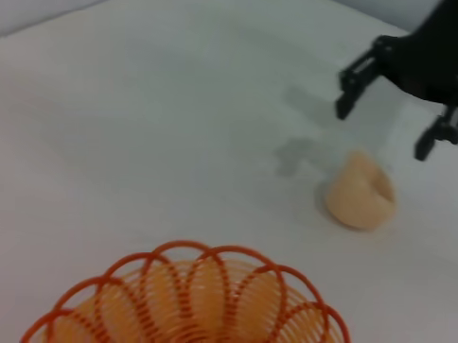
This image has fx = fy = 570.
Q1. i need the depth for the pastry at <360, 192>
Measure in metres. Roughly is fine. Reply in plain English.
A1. The depth is 0.42 m.

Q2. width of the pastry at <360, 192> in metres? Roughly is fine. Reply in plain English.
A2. Something like 0.05 m.

